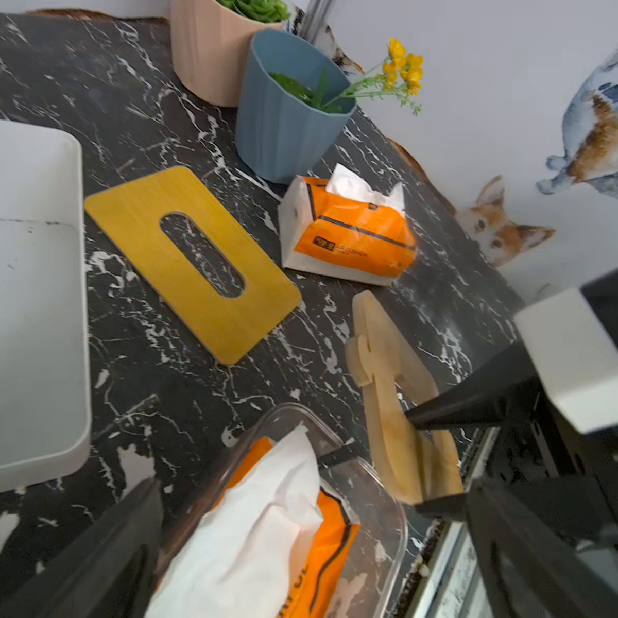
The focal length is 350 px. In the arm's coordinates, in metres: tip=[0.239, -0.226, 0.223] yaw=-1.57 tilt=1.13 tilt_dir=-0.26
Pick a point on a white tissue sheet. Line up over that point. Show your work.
White tissue sheet: pixel (240, 556)
Where the gripper would land: (223, 521)
Gap right in the image ≈ 0.015 m
Gap up in the image ≈ -0.014 m
Image right, in the arm's axes = (cos(yaw), sin(yaw)) = (cos(-1.57), sin(-1.57)) = (0.001, -1.000)
Image up, in the arm's axes = (-sin(yaw), cos(yaw)) = (1.000, 0.001)
Move = gap right × image right + gap up × image up = 0.015 × (0.001, -1.000) + (-0.014) × (1.000, 0.001) = (-0.014, -0.015) m
Target = tip + move = (0.239, -0.226) + (-0.014, -0.015) = (0.225, -0.241) m
Distance to move = √((-0.014)² + (-0.015)²) = 0.021 m
Lined up before moving (within 0.02 m)? 0.021 ≥ 0.02, so no
